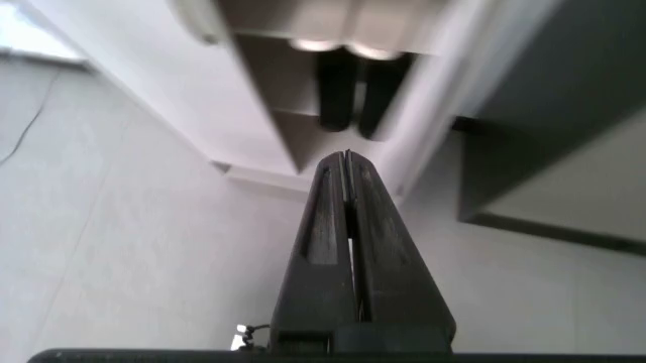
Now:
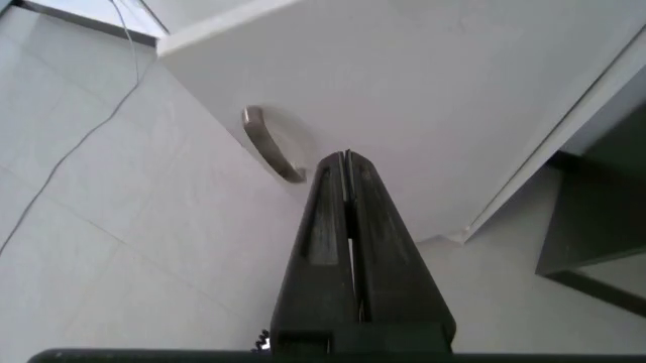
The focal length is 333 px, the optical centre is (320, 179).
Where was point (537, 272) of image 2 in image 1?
[459, 220]
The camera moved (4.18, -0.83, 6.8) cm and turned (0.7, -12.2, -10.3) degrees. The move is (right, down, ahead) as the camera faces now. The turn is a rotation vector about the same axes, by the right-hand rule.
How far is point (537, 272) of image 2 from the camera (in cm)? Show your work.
In image 1: (459, 220)
Lens distortion: small
Corrected for the turn = (459, 220) rotated by (-0.7, 12.2, 10.3) degrees = (540, 263)
Parallax in y = 263 - 272 = -9 px, too small to triangulate
Depth by eye ≈ 76.3 cm
